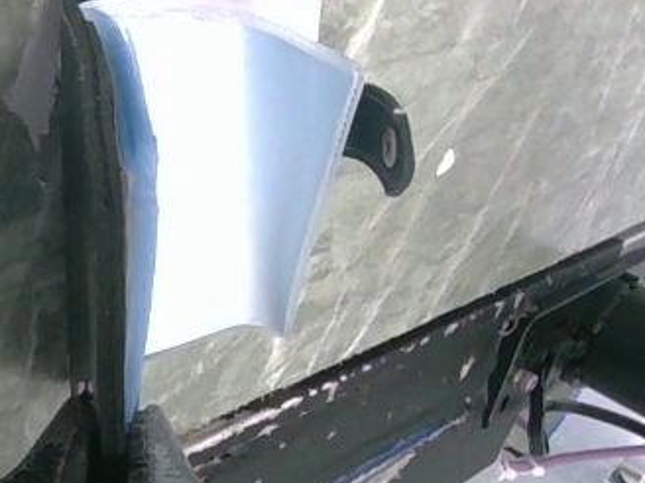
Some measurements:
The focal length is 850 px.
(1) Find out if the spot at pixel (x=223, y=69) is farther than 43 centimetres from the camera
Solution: No.
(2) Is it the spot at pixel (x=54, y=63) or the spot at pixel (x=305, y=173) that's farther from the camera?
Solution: The spot at pixel (x=305, y=173) is farther.
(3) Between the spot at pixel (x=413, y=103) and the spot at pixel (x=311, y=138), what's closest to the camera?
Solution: The spot at pixel (x=311, y=138) is closest.
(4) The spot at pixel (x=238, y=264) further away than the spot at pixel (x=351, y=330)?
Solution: No.
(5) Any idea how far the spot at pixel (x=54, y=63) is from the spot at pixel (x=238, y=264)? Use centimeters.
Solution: Somewhere around 6.4 centimetres.
